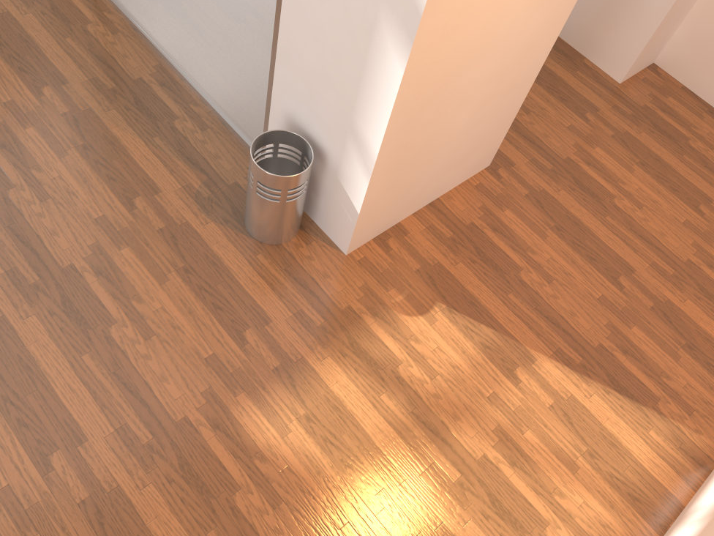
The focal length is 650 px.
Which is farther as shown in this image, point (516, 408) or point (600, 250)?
point (600, 250)

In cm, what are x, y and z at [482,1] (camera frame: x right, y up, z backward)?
(40, 84, -205)

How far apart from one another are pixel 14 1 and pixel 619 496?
12.1ft

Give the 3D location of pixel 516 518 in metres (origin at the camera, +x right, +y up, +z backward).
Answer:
(0.58, -0.91, -2.37)

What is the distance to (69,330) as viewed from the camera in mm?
2435

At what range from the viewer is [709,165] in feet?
12.2

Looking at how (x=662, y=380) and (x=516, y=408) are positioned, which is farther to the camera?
(x=662, y=380)

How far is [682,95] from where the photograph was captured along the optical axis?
159 inches

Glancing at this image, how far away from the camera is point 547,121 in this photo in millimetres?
3644

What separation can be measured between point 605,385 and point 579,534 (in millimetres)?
653

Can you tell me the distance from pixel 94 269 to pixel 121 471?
0.84 meters

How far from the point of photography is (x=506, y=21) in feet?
7.46

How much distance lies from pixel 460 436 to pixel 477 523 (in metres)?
0.32

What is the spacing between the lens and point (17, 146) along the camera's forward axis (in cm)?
285

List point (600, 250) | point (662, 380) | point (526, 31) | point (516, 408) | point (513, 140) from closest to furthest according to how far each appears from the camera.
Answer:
point (526, 31)
point (516, 408)
point (662, 380)
point (600, 250)
point (513, 140)

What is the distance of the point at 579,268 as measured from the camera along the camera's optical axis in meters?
3.09

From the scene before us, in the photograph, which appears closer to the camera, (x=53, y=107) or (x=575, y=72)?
(x=53, y=107)

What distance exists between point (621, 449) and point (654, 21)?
7.93ft

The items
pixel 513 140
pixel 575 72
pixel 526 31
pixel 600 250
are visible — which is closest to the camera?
pixel 526 31

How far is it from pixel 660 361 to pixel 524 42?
151 cm

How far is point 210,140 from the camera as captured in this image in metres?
3.09

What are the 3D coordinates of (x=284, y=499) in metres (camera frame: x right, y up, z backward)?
(-0.25, -0.80, -2.25)

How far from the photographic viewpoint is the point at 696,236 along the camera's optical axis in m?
3.36
